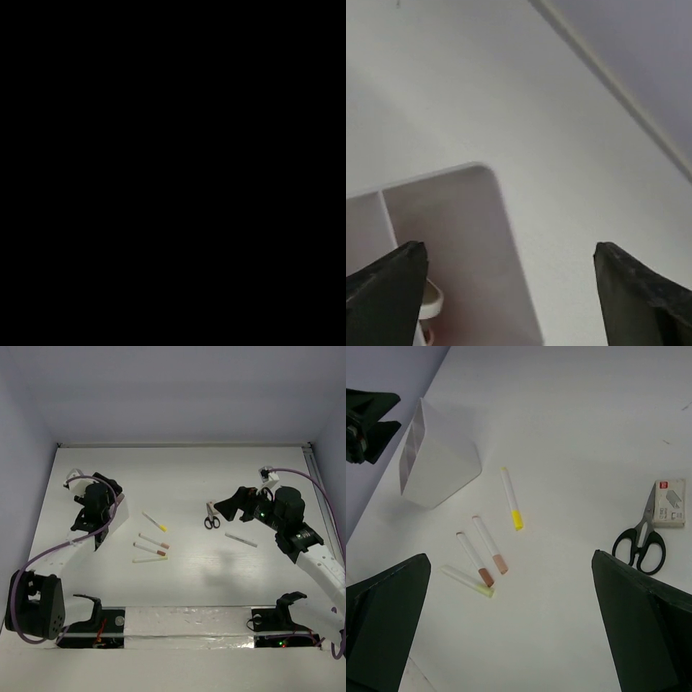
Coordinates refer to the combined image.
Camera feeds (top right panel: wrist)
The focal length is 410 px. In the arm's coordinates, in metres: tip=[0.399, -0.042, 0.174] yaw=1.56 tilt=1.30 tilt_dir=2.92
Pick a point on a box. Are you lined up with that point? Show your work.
Box: at (509, 251)
Where the gripper would land if lowered straight down: (371, 295)
Offset right in the picture: about 0.024 m
Offset up in the picture: about 0.008 m
Picture right, in the arm's axes = (cos(yaw), sin(yaw)) = (cos(1.56), sin(1.56)) = (0.011, 1.000)
Picture up, in the arm's axes = (-sin(yaw), cos(yaw)) = (-1.000, 0.011)
Move = offset right * picture right + offset up * picture up = 0.024 * (0.011, 1.000) + 0.008 * (-1.000, 0.011) = (-0.008, 0.024) m
Target = tip + move = (0.399, -0.042) + (-0.008, 0.024) = (0.391, -0.018) m
Distance to move = sqrt((-0.008)^2 + 0.024^2) = 0.025 m
Lined up (within 0.02 m)? 0.025 >= 0.02, so no
